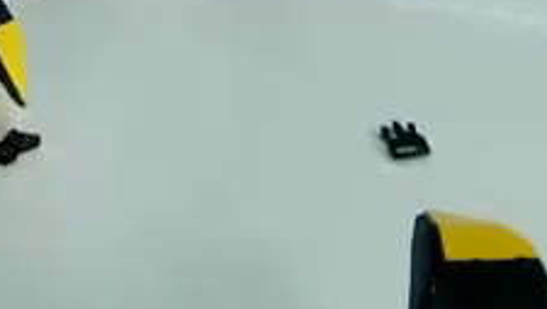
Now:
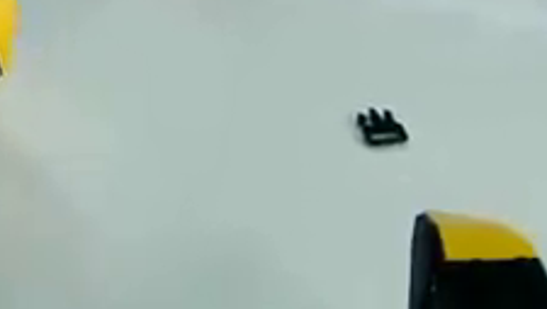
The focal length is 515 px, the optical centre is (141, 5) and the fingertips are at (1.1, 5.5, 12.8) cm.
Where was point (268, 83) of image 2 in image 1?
[287, 98]
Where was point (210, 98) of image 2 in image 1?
[228, 114]
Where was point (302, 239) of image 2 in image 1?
[322, 256]
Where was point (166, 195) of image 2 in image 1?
[182, 213]
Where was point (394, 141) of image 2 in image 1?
[416, 154]
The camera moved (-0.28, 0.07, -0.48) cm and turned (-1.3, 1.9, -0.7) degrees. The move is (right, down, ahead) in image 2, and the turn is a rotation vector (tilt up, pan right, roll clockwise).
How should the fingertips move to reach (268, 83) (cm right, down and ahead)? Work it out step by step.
Same point in image 1: (287, 98)
Lens distortion: small
Without the rotation = (287, 98) rotated by (1.3, -1.9, 0.7) degrees = (267, 87)
Shift in y = 87 - 83 = 4 px, too small to triangulate
Depth ≈ 29.9 cm
Right of the camera ≈ 7.6 cm
Down from the camera ≈ 4.7 cm
Offset = (right, down, depth) - fingertips = (7.6, 4.7, 29.9) - (1.1, 5.5, 12.8) = (6.5, -0.8, 17.1) cm
If I closed now, would that point be between the fingertips? no
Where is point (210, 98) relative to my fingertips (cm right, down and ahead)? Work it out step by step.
Same point in image 1: (228, 114)
Lens distortion: small
Without the rotation = (228, 114) rotated by (1.3, -1.9, 0.7) degrees = (209, 102)
Shift in y = 102 - 98 = 4 px, too small to triangulate
Depth ≈ 29.1 cm
Right of the camera ≈ 4.0 cm
Down from the camera ≈ 5.4 cm
Offset = (right, down, depth) - fingertips = (4.0, 5.4, 29.1) - (1.1, 5.5, 12.8) = (2.9, -0.1, 16.3) cm
If I closed now, would that point be between the fingertips? no
